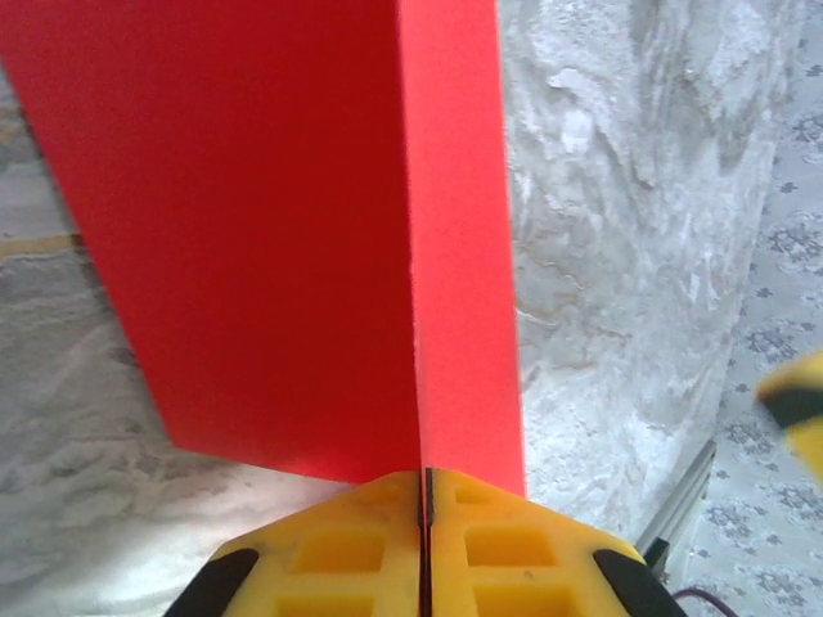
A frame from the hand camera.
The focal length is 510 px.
Query: left or right of the jaws: the red paper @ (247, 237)
Result: Left.
Query: vertical offset of the red paper from the tool axis in the gripper frame, in m?
Result: Up 0.051 m.
